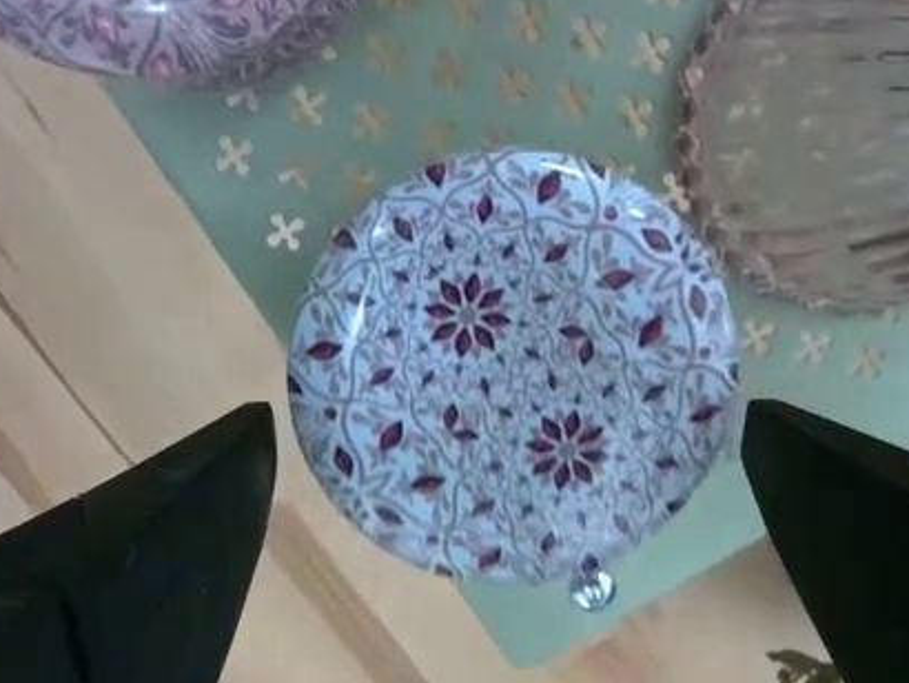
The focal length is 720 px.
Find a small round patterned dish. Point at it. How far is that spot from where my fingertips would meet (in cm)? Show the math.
Where the fingertips would meet: at (529, 441), depth ≈ 10.9 cm
Small round patterned dish: at (515, 353), depth ≈ 9.4 cm
Forward = object depth - fingertip depth = 9.4 - 10.9 = -1.5 cm
Right of the fingertips ≈ -0.3 cm
Down from the fingertips ≈ -1.4 cm
Distance = √(forward² + right² + down²) = √((-1.5)² + (-0.3)² + (-1.4)²) = 2.1 cm
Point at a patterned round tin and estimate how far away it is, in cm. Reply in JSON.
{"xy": [185, 3], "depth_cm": 8.3}
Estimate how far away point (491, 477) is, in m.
0.10
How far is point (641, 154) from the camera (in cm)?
11.9
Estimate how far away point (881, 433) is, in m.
0.14
